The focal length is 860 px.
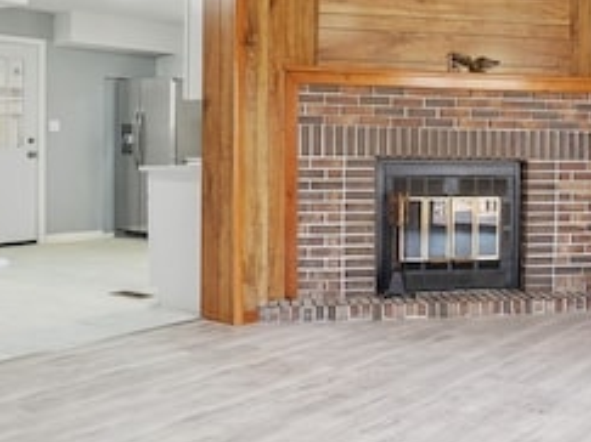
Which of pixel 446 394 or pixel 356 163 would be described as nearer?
pixel 446 394

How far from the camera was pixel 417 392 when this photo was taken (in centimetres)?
367

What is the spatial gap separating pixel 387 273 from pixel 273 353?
1257mm

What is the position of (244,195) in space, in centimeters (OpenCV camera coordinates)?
(-27, -16, 511)

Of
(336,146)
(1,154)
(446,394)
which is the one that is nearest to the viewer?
(446,394)

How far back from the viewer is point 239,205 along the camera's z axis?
16.7ft

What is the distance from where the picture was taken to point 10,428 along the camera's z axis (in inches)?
138

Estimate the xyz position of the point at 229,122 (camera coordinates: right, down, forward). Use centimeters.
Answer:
(-36, -57, 505)

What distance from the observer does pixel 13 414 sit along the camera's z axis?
3.68 metres

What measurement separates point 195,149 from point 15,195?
347 centimetres

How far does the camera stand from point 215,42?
16.8ft

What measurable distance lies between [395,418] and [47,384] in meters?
1.61

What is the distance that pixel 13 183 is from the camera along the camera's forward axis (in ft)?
30.5

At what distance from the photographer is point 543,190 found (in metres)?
5.41

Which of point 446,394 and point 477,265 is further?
point 477,265

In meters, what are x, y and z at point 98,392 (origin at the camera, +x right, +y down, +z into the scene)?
(-0.80, 0.71, 3.92)

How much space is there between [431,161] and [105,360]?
2237mm

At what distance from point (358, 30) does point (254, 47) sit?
0.76 meters

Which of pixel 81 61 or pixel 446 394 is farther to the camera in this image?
pixel 81 61

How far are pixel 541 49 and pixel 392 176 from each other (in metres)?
1.34

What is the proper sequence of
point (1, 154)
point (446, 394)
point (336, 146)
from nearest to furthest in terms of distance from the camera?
point (446, 394)
point (336, 146)
point (1, 154)

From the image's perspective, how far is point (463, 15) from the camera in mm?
5488

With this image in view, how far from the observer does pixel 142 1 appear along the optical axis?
839 cm
